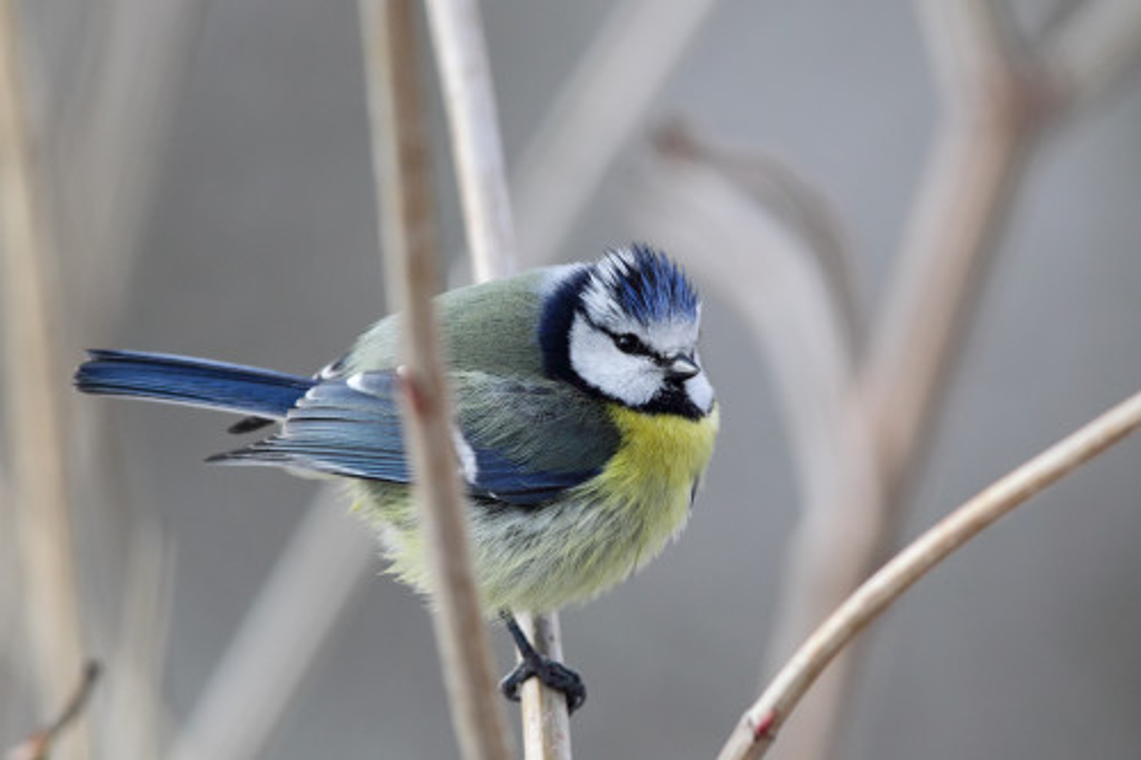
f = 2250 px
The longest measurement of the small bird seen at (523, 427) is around 11.0 centimetres.
